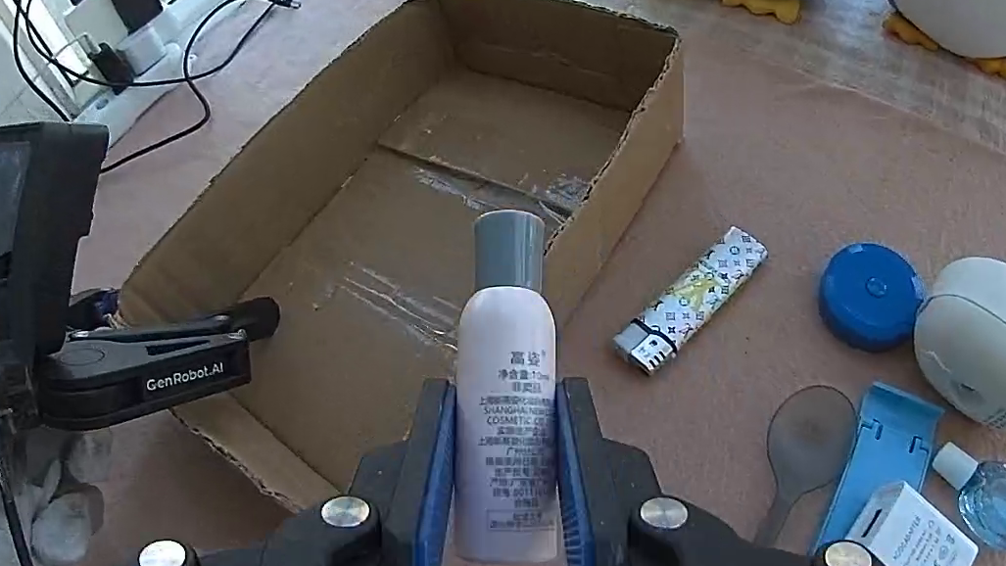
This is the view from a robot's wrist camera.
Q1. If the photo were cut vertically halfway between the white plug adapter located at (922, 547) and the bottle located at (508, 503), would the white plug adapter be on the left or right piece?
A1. right

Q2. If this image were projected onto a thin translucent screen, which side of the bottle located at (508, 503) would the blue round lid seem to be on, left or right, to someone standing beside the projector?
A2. right

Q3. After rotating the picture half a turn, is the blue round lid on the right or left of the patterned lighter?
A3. left

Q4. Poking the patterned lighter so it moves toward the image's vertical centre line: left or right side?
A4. right

